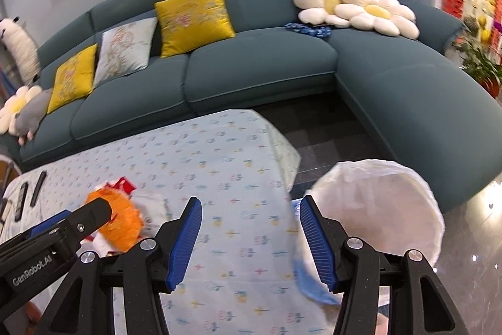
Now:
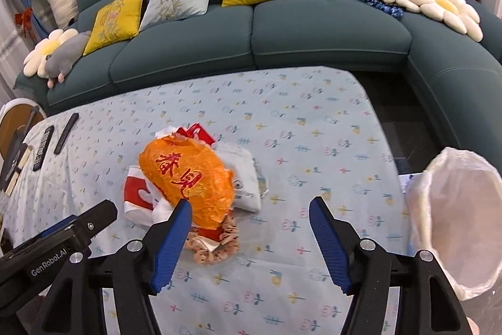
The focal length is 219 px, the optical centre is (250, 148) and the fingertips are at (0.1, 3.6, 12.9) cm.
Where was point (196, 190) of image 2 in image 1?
[115, 224]
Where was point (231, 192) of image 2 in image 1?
[139, 225]
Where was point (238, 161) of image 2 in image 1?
[149, 202]
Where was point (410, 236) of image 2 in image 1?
[295, 251]
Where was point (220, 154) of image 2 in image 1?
[135, 198]
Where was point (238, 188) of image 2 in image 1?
[148, 222]
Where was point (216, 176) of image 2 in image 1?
[127, 214]
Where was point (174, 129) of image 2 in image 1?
[106, 183]
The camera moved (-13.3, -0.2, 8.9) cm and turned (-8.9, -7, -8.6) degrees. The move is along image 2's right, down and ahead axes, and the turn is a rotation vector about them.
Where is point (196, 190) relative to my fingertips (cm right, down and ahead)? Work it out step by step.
Same point in image 1: (115, 224)
Lens distortion: too large to triangulate
Estimated depth: about 23.6 cm
Right of the camera: about -6.1 cm
Down from the camera: about 4.7 cm
Offset = (right, down, depth) - fingertips = (-6.1, 4.7, 23.6) - (0.1, 3.6, 12.9) = (-6.2, 1.1, 10.7) cm
If I closed now, would that point be between the fingertips? no
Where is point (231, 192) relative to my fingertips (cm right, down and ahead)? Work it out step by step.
Same point in image 1: (139, 225)
Lens distortion: too large to triangulate
Estimated depth: about 24.7 cm
Right of the camera: about -2.3 cm
Down from the camera: about 5.1 cm
Offset = (right, down, depth) - fingertips = (-2.3, 5.1, 24.7) - (0.1, 3.6, 12.9) = (-2.4, 1.5, 11.8) cm
If I closed now, would that point be between the fingertips? no
